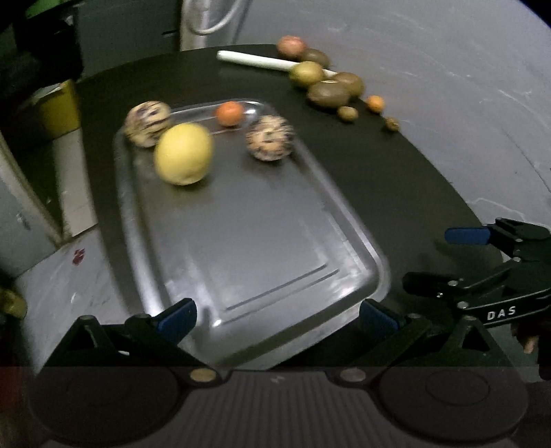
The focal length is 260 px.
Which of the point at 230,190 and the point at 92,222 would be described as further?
the point at 92,222

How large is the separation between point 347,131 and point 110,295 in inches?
38.45

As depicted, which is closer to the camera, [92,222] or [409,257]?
[409,257]

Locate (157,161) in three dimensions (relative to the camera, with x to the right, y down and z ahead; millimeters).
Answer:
(-110, -70, 207)

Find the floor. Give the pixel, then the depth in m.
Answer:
[69,275], 0.809 m

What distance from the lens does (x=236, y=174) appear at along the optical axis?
261 millimetres

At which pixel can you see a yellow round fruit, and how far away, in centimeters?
(184,153), 20.2 centimeters

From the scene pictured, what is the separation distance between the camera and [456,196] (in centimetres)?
34.9

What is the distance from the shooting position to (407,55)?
0.309m

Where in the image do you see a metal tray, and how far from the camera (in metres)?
(241, 248), 0.221 metres

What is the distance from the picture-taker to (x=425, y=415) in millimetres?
38

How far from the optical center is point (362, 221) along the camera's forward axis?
0.878 feet

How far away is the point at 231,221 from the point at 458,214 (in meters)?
0.338

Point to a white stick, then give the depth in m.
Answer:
[255, 60], 0.390 m

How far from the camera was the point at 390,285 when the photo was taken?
0.235 metres

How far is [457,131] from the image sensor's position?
31.2cm

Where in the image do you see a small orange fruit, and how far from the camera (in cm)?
(230, 112), 27.6 cm

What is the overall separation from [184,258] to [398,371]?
0.186 metres

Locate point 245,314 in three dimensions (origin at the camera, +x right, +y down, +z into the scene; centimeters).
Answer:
(-2.6, 5.9, 19.2)

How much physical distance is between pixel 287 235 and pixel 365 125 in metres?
0.267

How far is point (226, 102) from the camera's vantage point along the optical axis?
281mm

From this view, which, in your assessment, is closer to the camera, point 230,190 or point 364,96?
point 230,190
